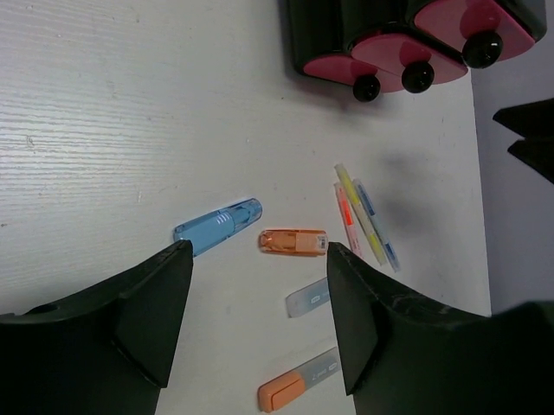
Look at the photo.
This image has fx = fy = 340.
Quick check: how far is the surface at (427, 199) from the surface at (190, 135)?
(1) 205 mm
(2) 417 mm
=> 2
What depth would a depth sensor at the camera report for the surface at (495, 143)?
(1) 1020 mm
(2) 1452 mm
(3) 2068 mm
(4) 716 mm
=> 4
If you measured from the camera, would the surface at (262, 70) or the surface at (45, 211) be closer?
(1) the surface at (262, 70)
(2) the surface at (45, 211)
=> 2
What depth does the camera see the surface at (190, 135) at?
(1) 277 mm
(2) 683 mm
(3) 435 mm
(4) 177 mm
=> 1
